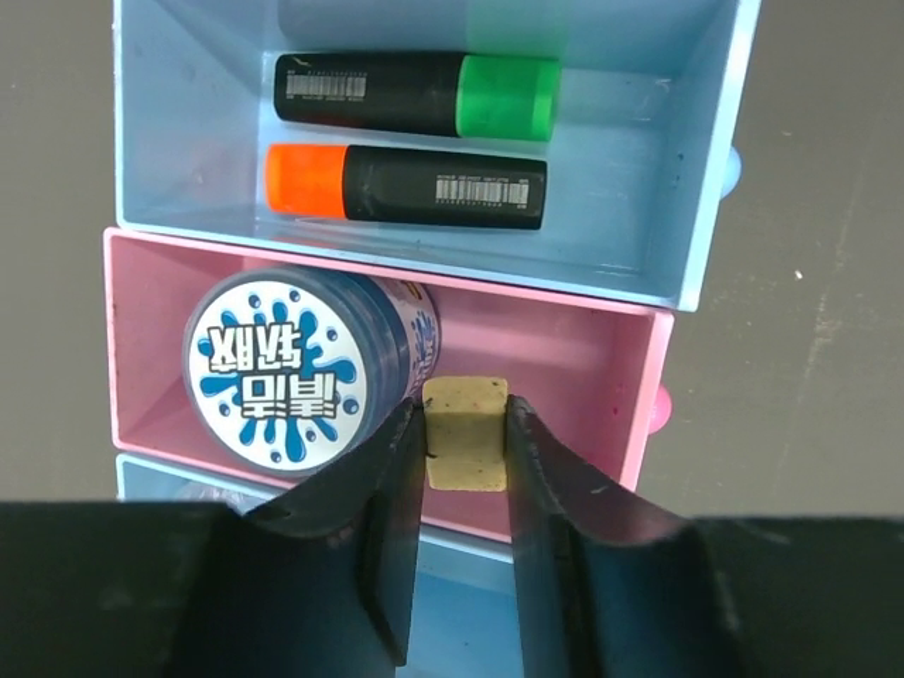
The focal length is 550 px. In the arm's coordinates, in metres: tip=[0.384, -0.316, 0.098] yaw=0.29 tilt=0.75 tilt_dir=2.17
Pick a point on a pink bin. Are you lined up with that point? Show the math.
Pink bin: pixel (593, 372)
Going straight down, the gripper lands at: (462, 410)
Gap right in the image ≈ 0.031 m
Gap up in the image ≈ -0.003 m
Image right, in the arm's axes = (cos(yaw), sin(yaw)) = (cos(0.29), sin(0.29)) = (0.958, 0.286)
Image up, in the arm's axes = (-sin(yaw), cos(yaw)) = (-0.286, 0.958)
Move = gap right × image right + gap up × image up = 0.031 × (0.958, 0.286) + (-0.003) × (-0.286, 0.958) = (0.031, 0.006) m
Target = tip + move = (0.384, -0.316) + (0.031, 0.006) = (0.415, -0.310) m
Distance to move = √(0.031² + 0.006²) = 0.032 m
Lined up (within 0.02 m)? 0.032 ≥ 0.02, so no
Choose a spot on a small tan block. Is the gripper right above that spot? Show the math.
Small tan block: pixel (466, 431)
Going straight down, the gripper lands at: (462, 410)
Gap right in the image ≈ 0.005 m
Gap up in the image ≈ 0.000 m
Image right, in the arm's axes = (cos(yaw), sin(yaw)) = (cos(0.29), sin(0.29)) = (0.958, 0.286)
Image up, in the arm's axes = (-sin(yaw), cos(yaw)) = (-0.286, 0.958)
Move = gap right × image right + gap up × image up = 0.005 × (0.958, 0.286) + 0.000 × (-0.286, 0.958) = (0.005, 0.001) m
Target = tip + move = (0.384, -0.316) + (0.005, 0.001) = (0.389, -0.315) m
Distance to move = √(0.005² + 0.001²) = 0.005 m
Lined up (within 0.02 m)? 0.005 < 0.02, so yes
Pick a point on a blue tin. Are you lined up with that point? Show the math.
Blue tin: pixel (297, 372)
Going straight down, the gripper lands at: (462, 410)
Gap right in the image ≈ -0.047 m
Gap up in the image ≈ 0.009 m
Image right, in the arm's axes = (cos(yaw), sin(yaw)) = (cos(0.29), sin(0.29)) = (0.958, 0.286)
Image up, in the arm's axes = (-sin(yaw), cos(yaw)) = (-0.286, 0.958)
Move = gap right × image right + gap up × image up = -0.047 × (0.958, 0.286) + 0.009 × (-0.286, 0.958) = (-0.048, -0.005) m
Target = tip + move = (0.384, -0.316) + (-0.048, -0.005) = (0.336, -0.321) m
Distance to move = √((-0.048)² + (-0.005)²) = 0.048 m
Lined up (within 0.02 m)? 0.048 ≥ 0.02, so no
